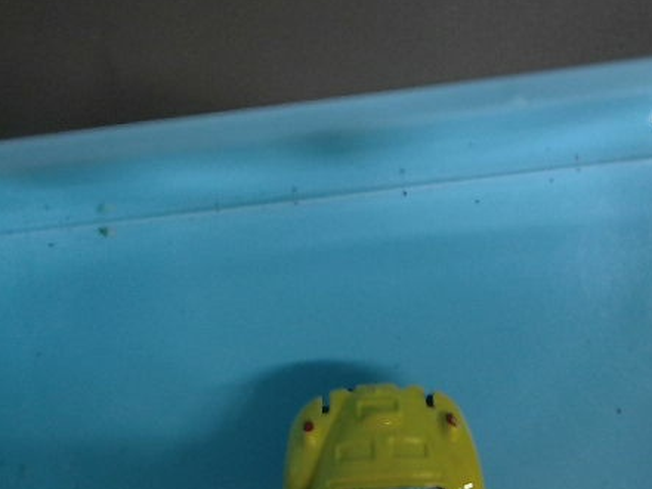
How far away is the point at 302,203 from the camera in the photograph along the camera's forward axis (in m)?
0.189

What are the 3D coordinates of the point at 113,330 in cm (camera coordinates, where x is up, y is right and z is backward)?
(-2.4, -6.1, -19.6)

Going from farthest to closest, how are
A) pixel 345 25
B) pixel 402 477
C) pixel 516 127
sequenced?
pixel 345 25, pixel 402 477, pixel 516 127

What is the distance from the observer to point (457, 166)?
0.179 metres

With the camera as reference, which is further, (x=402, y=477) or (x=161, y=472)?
(x=161, y=472)

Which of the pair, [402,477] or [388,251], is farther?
[388,251]

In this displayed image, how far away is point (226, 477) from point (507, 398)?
0.270 feet

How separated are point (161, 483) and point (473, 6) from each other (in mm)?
160

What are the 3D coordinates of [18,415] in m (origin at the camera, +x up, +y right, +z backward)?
(-0.050, -0.089, -0.199)

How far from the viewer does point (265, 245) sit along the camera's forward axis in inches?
7.52

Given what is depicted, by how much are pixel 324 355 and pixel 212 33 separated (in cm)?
9.5

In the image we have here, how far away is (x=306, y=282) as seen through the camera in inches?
7.51

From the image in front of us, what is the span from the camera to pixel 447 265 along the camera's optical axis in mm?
188

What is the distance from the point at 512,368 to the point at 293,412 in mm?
62

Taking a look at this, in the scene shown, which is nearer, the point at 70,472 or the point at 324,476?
the point at 324,476

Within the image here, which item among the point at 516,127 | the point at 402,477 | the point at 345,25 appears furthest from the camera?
the point at 345,25

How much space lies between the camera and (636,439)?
0.612ft

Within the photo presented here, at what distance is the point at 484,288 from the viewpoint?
0.187m

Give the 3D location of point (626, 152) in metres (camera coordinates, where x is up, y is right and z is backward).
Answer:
(0.024, 0.079, -0.180)

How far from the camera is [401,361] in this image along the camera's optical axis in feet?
0.624

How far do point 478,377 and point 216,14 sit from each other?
0.124 m

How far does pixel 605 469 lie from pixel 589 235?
64 mm

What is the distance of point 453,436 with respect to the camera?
15.3 centimetres
